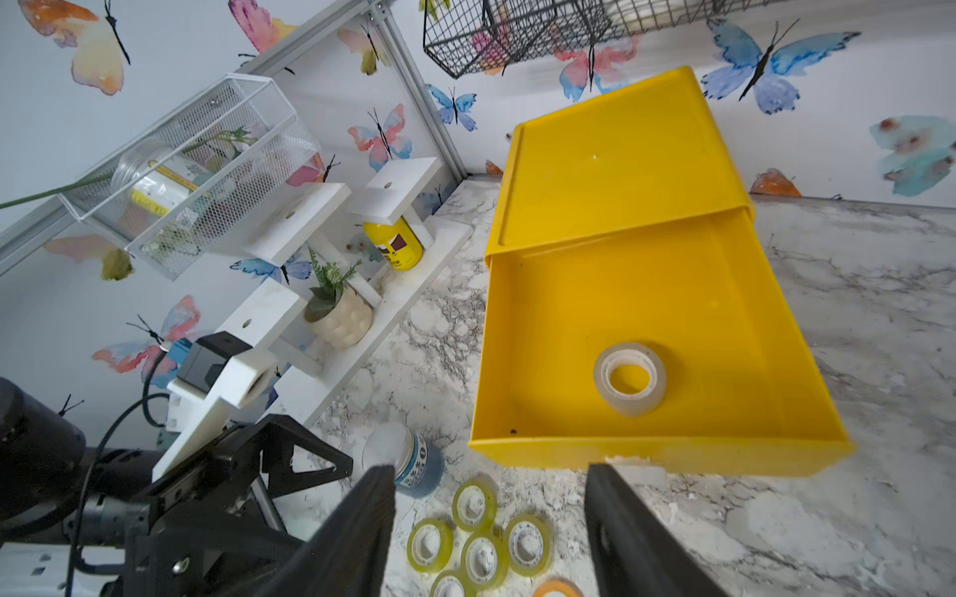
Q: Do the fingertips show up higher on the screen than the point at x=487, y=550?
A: yep
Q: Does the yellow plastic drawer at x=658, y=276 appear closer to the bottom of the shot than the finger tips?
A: nope
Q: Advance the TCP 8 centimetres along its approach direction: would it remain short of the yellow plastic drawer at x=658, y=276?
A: yep
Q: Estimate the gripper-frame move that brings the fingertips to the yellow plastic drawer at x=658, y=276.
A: 14.5 centimetres right, then 2.2 centimetres down, then 19.2 centimetres forward
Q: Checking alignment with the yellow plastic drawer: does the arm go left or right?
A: right
